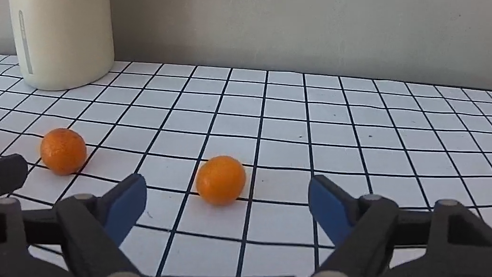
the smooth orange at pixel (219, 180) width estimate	3.4cm
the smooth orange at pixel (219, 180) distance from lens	23.1cm
